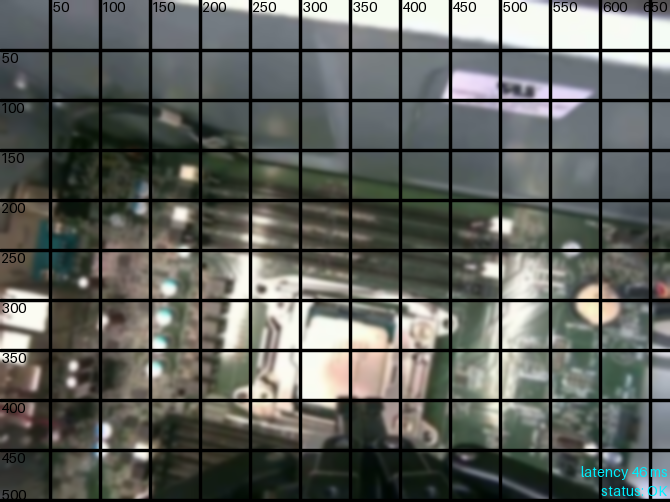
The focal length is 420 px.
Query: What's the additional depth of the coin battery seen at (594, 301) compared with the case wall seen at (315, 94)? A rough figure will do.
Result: 0.07 metres.
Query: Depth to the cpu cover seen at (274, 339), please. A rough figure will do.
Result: 0.20 metres.
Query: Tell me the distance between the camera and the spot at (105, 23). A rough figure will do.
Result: 0.10 metres.
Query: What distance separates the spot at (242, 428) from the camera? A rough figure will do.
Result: 0.21 metres.
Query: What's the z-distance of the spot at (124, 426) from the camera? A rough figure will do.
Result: 0.21 metres.
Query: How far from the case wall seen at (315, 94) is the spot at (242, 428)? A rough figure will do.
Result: 0.17 metres.
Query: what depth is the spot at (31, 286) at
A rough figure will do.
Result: 0.20 metres.
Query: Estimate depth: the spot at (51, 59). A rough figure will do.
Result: 0.13 metres.
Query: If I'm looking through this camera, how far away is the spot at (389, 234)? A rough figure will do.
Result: 0.21 metres.
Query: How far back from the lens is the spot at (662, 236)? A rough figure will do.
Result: 0.20 metres.
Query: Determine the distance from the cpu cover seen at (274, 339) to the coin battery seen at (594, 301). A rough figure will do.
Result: 0.15 metres.
